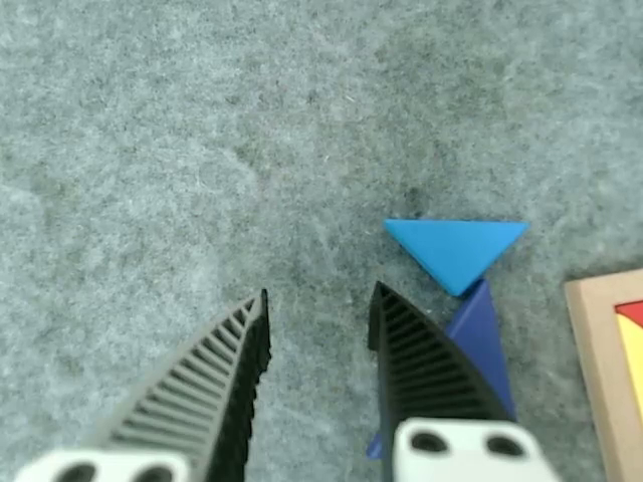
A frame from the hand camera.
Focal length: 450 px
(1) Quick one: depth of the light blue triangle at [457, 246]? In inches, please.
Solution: 6 in
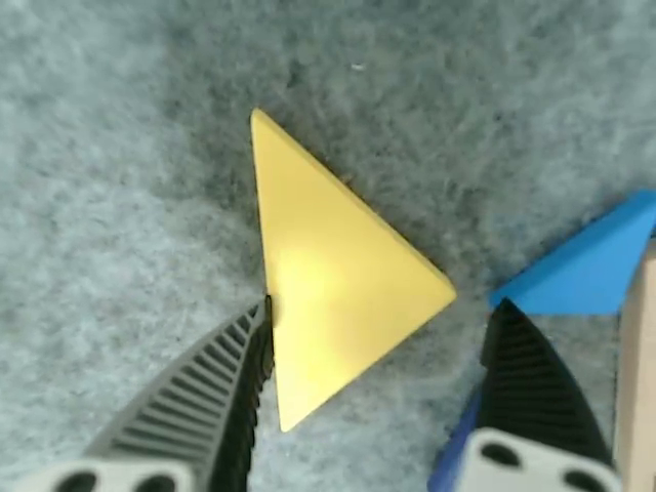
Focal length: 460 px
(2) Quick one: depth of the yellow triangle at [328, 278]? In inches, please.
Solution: 4 in
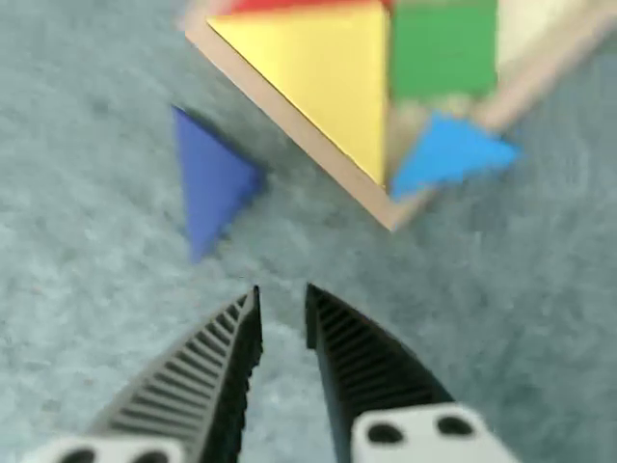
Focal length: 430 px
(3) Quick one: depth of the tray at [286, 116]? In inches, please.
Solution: 7 in
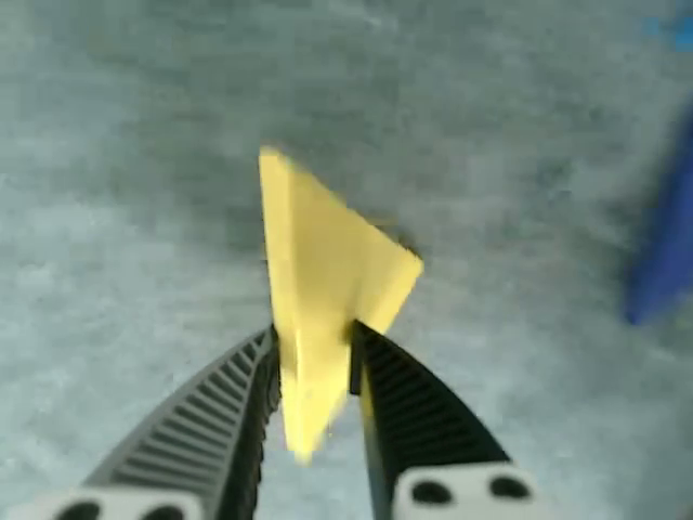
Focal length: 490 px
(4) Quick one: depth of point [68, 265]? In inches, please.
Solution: 5 in
